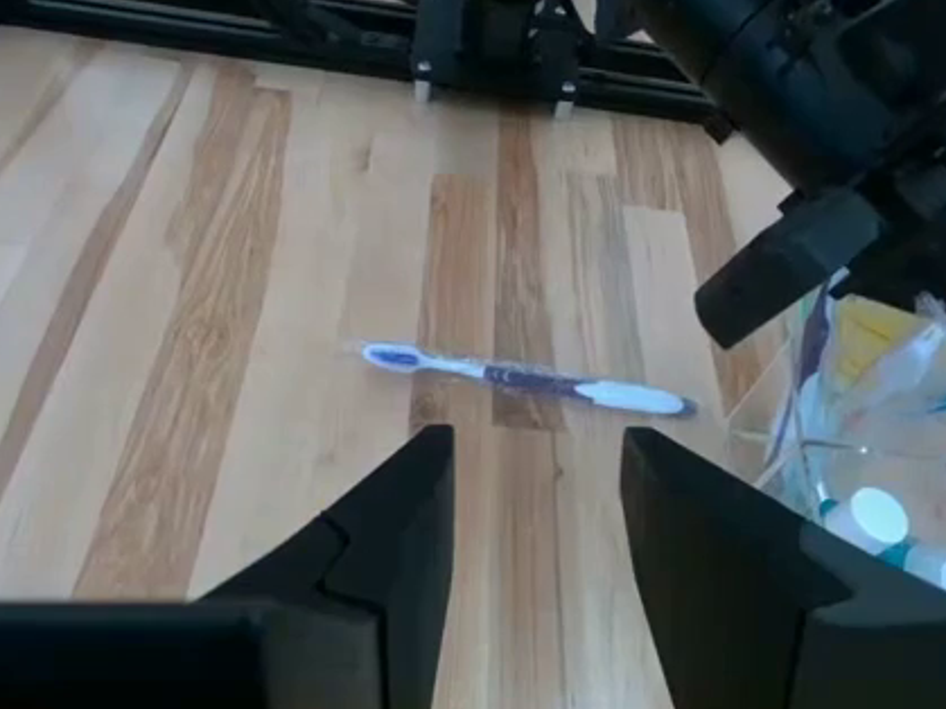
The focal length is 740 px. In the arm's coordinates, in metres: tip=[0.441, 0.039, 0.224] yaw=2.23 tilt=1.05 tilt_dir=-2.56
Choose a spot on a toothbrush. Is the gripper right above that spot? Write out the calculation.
Toothbrush: at (396, 357)
Going straight down, the gripper lands: below the picture
Error right in the picture ≈ -0.019 m
Error up in the picture ≈ 0.184 m
Picture right, in the arm's axes = (cos(yaw), sin(yaw)) = (cos(2.23), sin(2.23)) = (-0.612, 0.790)
Picture up, in the arm's axes = (-sin(yaw), cos(yaw)) = (-0.790, -0.612)
Move = error right × picture right + error up × picture up = -0.019 × (-0.612, 0.790) + 0.184 × (-0.790, -0.612) = (-0.134, -0.128) m
New position = tip + move = (0.441, 0.039) + (-0.134, -0.128) = (0.307, -0.089) m
Length of the move = √((-0.134)² + (-0.128)²) = 0.185 m
Lined up (within 0.02 m)? 0.185 ≥ 0.02, so no
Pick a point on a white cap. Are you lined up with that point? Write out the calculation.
White cap: at (868, 520)
Going straight down, the gripper lands: below the picture
Error right in the picture ≈ 0.161 m
Error up in the picture ≈ 0.064 m
Picture right, in the arm's axes = (cos(yaw), sin(yaw)) = (cos(2.23), sin(2.23)) = (-0.612, 0.790)
Picture up, in the arm's axes = (-sin(yaw), cos(yaw)) = (-0.790, -0.612)
Move = error right × picture right + error up × picture up = 0.161 × (-0.612, 0.790) + 0.064 × (-0.790, -0.612) = (-0.149, 0.088) m
New position = tip + move = (0.441, 0.039) + (-0.149, 0.088) = (0.292, 0.127) m
Length of the move = √((-0.149)² + 0.088²) = 0.173 m
Lined up (within 0.02 m)? 0.173 ≥ 0.02, so no
